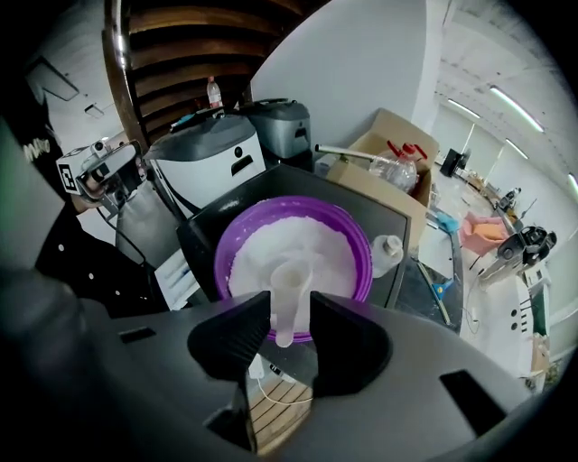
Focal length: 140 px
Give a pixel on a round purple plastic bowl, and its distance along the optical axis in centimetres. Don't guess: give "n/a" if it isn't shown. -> x=361, y=266, 13.4 centimeters
